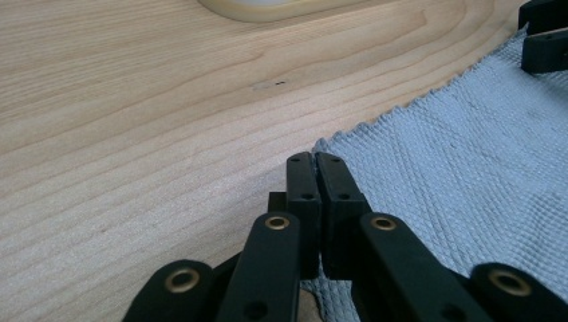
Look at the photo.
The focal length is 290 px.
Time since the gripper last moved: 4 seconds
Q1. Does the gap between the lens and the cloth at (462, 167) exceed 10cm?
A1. yes

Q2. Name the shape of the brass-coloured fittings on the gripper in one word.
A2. Round

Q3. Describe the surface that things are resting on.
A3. Things are resting on a light wooden surface with visible grain.

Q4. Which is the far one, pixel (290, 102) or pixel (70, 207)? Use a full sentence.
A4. Comparing pixel (70, 207) and pixel (290, 102), the more distant object is pixel (290, 102).

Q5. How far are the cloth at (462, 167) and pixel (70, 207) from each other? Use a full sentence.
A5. The cloth at (462, 167) and pixel (70, 207) are 16.2cm apart.

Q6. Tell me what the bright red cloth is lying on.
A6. The cloth is light blue rather than bright red, and it is lying on a wooden surface.

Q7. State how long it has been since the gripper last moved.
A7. 4 seconds

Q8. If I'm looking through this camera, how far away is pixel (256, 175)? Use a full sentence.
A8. The estimated depth of pixel (256, 175) from the camera is 11.5cm.

